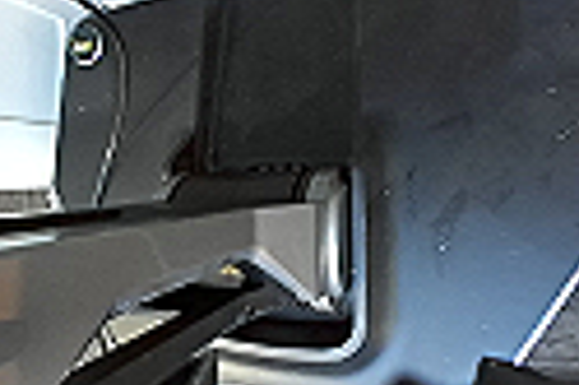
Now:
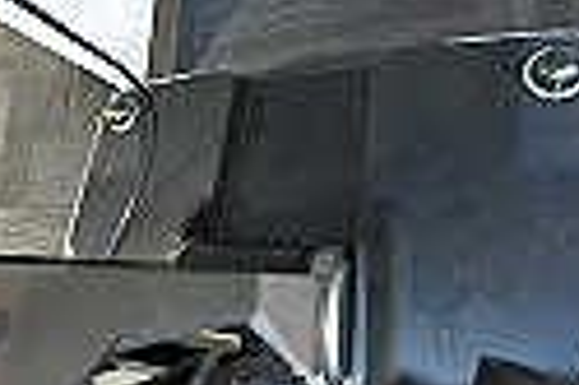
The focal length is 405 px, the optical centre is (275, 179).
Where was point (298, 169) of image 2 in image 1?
[283, 89]
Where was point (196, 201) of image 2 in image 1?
[179, 135]
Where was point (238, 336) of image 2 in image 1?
[240, 271]
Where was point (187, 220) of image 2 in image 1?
[172, 155]
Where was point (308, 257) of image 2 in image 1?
[303, 181]
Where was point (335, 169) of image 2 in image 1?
[323, 86]
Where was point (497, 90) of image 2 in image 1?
out of view
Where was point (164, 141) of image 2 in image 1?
[136, 72]
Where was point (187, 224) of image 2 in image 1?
[173, 160]
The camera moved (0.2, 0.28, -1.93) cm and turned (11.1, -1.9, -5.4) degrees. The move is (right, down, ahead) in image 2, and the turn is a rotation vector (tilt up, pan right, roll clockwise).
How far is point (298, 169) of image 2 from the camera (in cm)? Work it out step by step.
In image 1: (283, 89)
Lens distortion: small
With the camera's turn undone = (283, 89) rotated by (-11.1, 1.9, 5.4) degrees = (301, 170)
Parallax in x = 301 - 298 = 3 px, too small to triangulate
Depth by eye ≈ 50.3 cm
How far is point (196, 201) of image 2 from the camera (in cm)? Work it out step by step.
In image 1: (179, 135)
Lens distortion: small
With the camera's turn undone = (179, 135) rotated by (-11.1, 1.9, 5.4) degrees = (194, 206)
Parallax in y = 206 - 201 = 5 px, too small to triangulate
Depth by eye ≈ 50.6 cm
